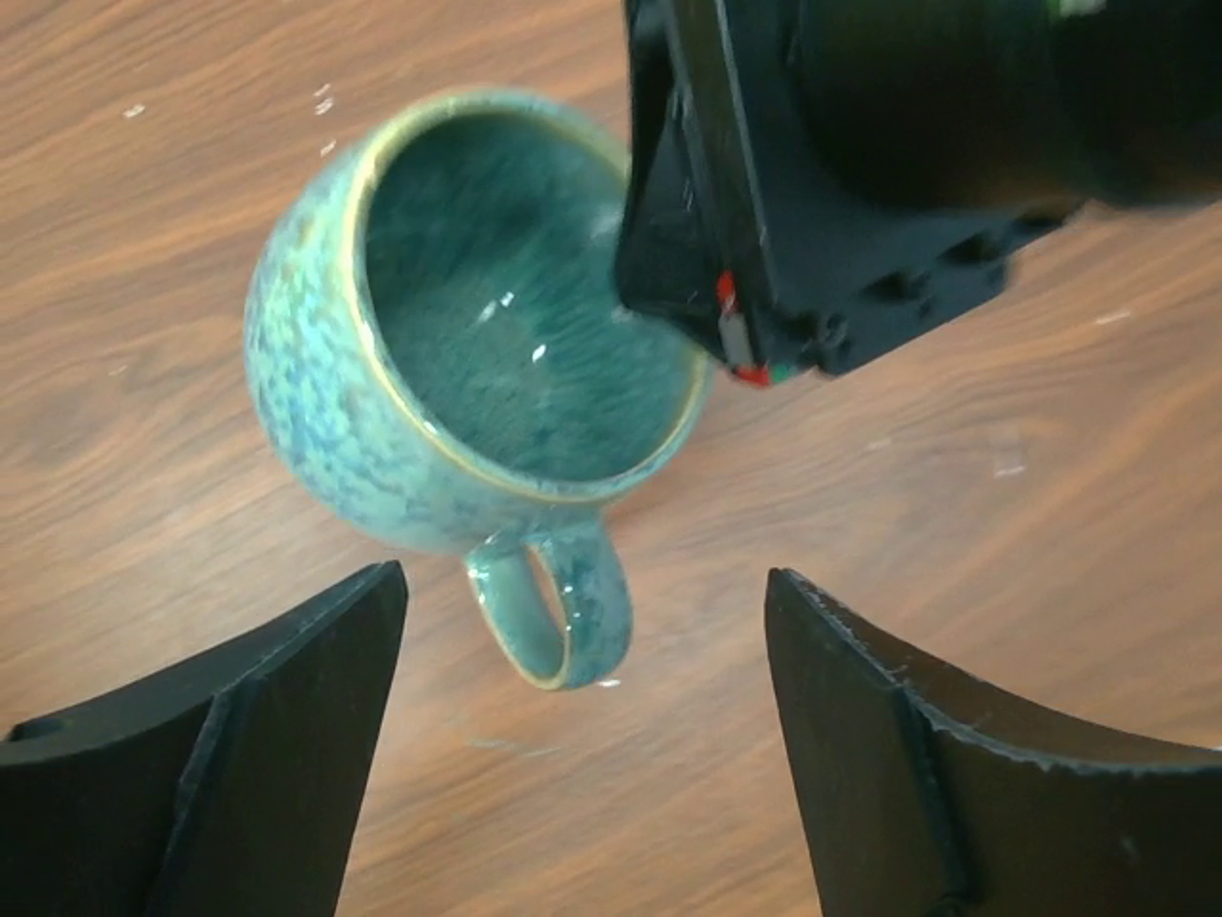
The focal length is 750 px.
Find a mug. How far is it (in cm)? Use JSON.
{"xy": [455, 381], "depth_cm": 22.1}
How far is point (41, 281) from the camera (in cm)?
32.2
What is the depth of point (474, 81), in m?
0.333
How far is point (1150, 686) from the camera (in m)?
0.348
